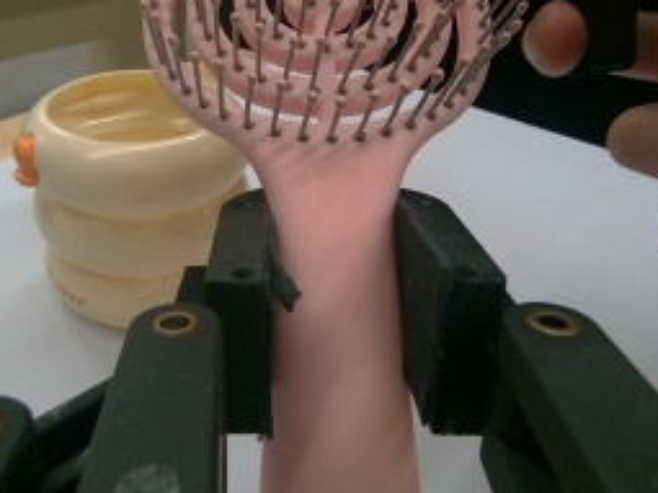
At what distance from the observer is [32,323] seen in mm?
262

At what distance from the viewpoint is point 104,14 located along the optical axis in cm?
153.6

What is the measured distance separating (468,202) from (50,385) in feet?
0.936

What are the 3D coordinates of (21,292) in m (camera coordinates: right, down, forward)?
(-0.160, 0.024, 0.277)

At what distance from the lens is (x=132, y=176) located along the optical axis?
0.212 metres

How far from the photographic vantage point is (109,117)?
270mm

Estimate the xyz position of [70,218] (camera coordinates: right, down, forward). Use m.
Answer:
(-0.110, -0.012, 0.229)

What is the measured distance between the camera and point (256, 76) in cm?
8.5

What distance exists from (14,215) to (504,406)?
33.7cm

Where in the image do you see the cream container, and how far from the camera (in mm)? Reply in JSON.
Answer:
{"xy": [114, 192], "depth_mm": 214}

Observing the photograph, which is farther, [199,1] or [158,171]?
[158,171]

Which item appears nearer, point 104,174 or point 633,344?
point 104,174

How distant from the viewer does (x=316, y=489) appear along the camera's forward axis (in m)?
0.085

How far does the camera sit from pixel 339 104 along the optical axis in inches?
3.37

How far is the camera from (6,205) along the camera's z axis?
335mm

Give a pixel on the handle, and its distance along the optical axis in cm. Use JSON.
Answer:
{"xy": [334, 347], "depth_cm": 8.5}

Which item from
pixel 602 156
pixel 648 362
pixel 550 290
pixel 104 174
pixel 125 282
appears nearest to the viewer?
pixel 104 174

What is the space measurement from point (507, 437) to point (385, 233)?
0.109 feet

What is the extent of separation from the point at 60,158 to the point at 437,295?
0.189m
